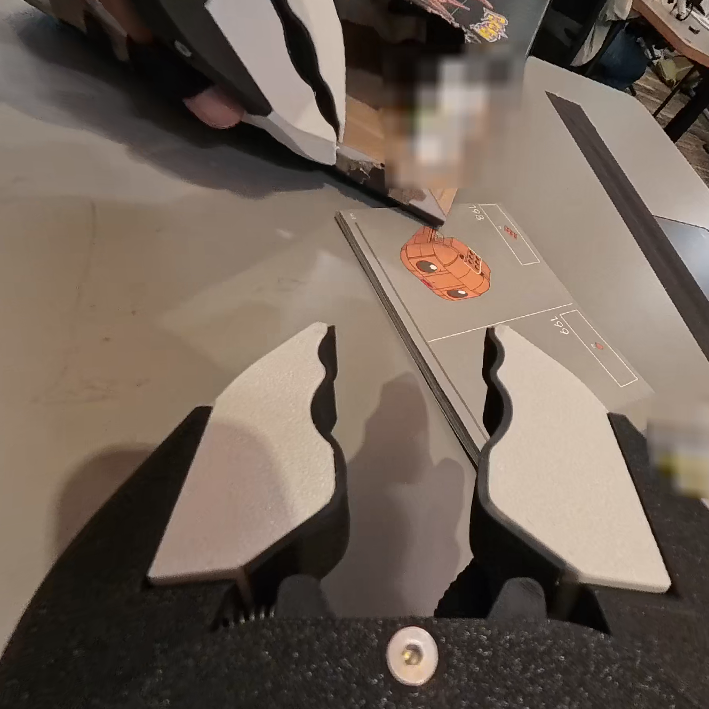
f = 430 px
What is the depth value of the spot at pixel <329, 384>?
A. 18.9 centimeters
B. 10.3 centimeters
B.
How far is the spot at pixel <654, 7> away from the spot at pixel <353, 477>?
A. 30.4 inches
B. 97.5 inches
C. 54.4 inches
B.
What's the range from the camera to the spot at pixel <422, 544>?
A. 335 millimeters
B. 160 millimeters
B.
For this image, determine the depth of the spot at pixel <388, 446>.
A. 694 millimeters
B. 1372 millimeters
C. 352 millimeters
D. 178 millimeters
D.
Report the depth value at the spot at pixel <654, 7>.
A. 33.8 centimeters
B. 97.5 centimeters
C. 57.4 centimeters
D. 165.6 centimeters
D.
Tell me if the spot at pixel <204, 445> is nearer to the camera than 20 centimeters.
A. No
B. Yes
B.
